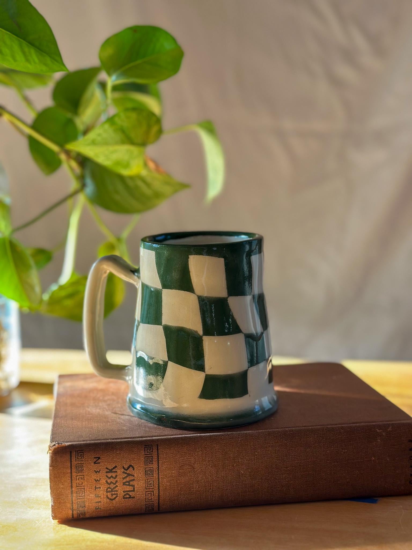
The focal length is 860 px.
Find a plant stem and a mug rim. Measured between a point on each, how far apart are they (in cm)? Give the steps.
Plant stem: pixel (72, 241), depth ≈ 68.1 cm
Mug rim: pixel (184, 234), depth ≈ 54.7 cm
Gap in the image plane ≈ 9.3 cm
Depth gap = 68.1 − 54.7 = 13.4 cm
Distance = √(gap in the image plane² + depth gap²) = √(9.3² + 13.4²) = 16.3 cm
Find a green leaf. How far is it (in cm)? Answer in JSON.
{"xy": [129, 188], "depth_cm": 61.3}
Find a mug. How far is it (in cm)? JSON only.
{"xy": [190, 330], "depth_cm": 48.8}
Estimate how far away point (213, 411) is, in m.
0.491
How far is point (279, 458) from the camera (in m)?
0.493
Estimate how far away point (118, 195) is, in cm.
61.6
